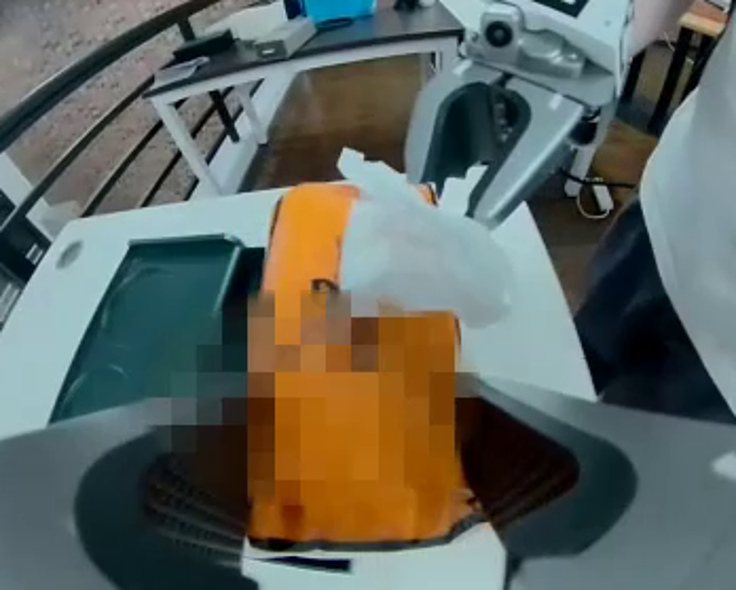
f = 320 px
Q1. Depth reading at the spot at pixel (223, 225)?
A1. 0.414 m, roughly.

Q2. Next, the distance between the spot at pixel (221, 225) and the spot at pixel (580, 373).
A2. Straight line: 0.450 m.

Q3. Depth to the spot at pixel (474, 155), please.
A3. Roughly 0.218 m.

Q4. The spot at pixel (210, 280): less than 0.6 m from camera? (yes/no)
A4. yes

Q5. Under 0.6 m from the camera, the spot at pixel (221, 225)? (yes/no)
A5. yes

Q6. What's the spatial distance between the spot at pixel (210, 280) and the spot at pixel (474, 155)?
A6. Roughly 0.245 m.

